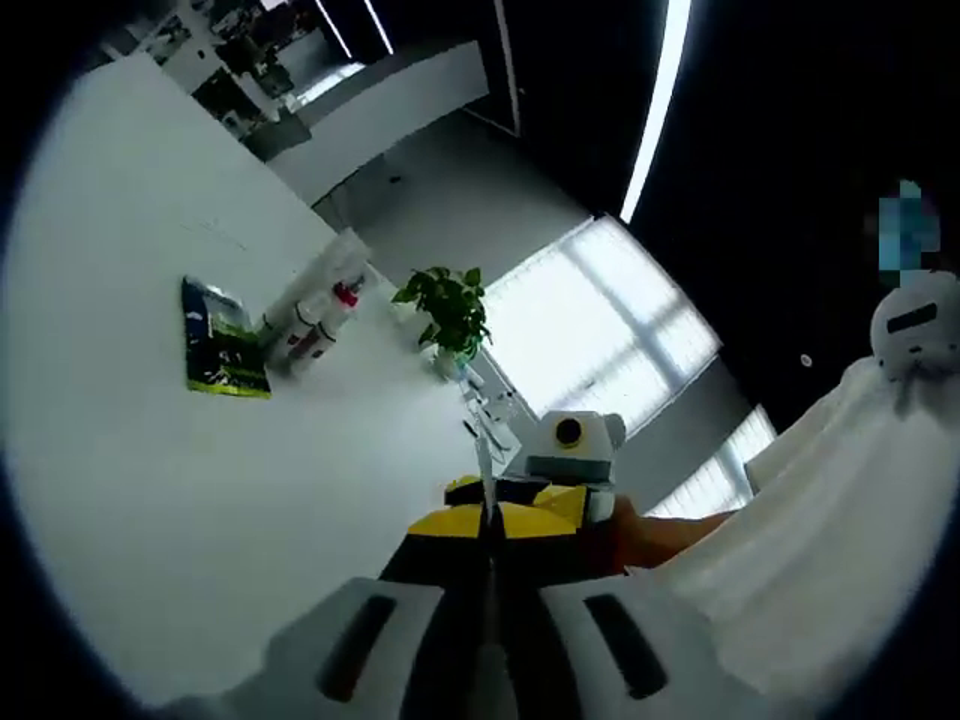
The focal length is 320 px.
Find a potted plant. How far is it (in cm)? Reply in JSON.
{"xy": [444, 293], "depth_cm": 104.2}
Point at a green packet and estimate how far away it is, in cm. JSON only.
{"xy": [225, 359], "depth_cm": 24.6}
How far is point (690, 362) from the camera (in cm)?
233.3
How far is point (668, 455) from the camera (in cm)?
222.1
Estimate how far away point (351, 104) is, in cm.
177.7
